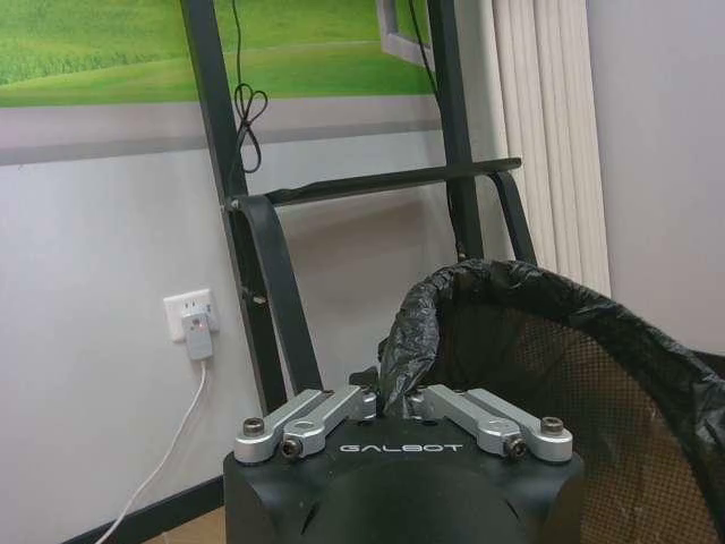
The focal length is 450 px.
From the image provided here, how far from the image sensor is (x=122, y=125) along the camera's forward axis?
76.0cm

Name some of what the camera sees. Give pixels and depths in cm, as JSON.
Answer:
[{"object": "trash bin", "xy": [566, 375], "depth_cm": 29.2}]

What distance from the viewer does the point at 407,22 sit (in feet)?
3.385

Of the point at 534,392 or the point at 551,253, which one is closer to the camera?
the point at 534,392

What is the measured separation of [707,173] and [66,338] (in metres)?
1.376

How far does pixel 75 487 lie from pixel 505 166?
0.954 m

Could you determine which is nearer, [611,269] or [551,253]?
[551,253]

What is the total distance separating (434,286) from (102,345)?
72.7 centimetres

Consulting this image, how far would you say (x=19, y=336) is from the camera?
28.03 inches

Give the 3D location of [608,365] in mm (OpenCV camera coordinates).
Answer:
(158, 56, 286)

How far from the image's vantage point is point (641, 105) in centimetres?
110.4

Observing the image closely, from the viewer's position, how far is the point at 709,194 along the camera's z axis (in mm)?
1034

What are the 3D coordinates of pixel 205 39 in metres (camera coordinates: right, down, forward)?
(-0.245, -0.371, 0.685)

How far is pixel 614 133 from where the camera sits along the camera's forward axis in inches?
46.14

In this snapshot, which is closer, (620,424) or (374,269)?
(620,424)

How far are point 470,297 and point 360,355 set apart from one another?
79.0 cm

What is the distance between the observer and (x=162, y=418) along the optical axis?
0.830 m

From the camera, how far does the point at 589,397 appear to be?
29.1 centimetres
